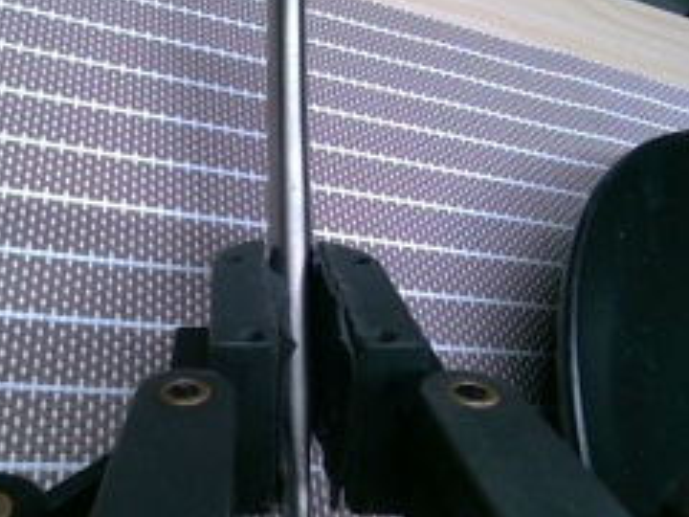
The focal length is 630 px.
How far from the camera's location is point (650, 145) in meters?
0.166

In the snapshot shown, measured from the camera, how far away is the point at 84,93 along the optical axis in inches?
5.10

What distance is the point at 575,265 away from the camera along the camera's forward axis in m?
0.129

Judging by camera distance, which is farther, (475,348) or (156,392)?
(475,348)

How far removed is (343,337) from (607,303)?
8.5 centimetres

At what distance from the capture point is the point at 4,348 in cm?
9.6

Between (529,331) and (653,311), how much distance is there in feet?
0.099

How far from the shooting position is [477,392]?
75 millimetres

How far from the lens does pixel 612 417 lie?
0.136 metres

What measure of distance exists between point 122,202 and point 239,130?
0.037 meters

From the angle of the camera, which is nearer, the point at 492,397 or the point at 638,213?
the point at 492,397

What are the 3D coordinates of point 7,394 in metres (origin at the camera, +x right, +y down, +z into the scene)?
(-0.054, 0.022, 0.093)

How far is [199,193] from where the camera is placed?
0.427 ft

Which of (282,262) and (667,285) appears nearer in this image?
(282,262)

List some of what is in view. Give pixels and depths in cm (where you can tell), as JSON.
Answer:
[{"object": "woven striped placemat", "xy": [64, 182], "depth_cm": 11.7}, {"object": "thin metal rod", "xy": [291, 139]}]

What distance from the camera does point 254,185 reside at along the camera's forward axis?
0.138 meters

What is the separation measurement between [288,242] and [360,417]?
0.104 feet

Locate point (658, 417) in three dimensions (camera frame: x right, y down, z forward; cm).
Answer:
(6.7, 3.5, 14.7)
